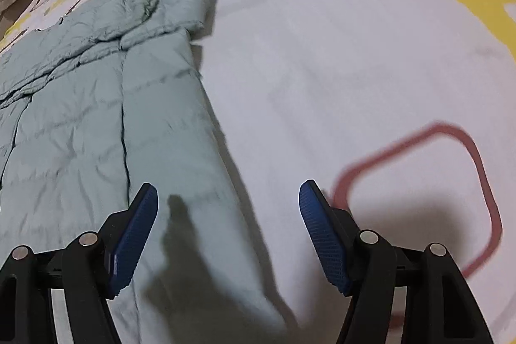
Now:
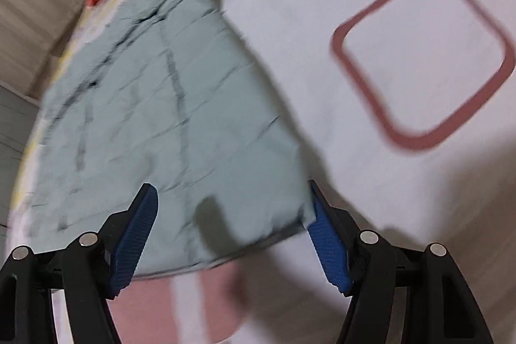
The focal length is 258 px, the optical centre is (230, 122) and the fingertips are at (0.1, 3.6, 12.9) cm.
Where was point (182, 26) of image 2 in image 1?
[147, 79]
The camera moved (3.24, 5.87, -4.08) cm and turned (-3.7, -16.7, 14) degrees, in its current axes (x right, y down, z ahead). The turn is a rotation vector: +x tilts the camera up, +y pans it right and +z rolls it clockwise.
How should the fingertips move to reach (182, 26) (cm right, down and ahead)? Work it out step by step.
Same point in image 1: (147, 79)
Lens distortion: too large to triangulate
Estimated depth ≈ 24.2 cm
Right of the camera ≈ -4.7 cm
Down from the camera ≈ -9.7 cm
Offset = (right, down, depth) - fingertips = (-4.7, -9.7, 24.2) - (0.1, 3.6, 12.9) = (-4.8, -13.3, 11.3) cm
Is that point where the fingertips would close? no
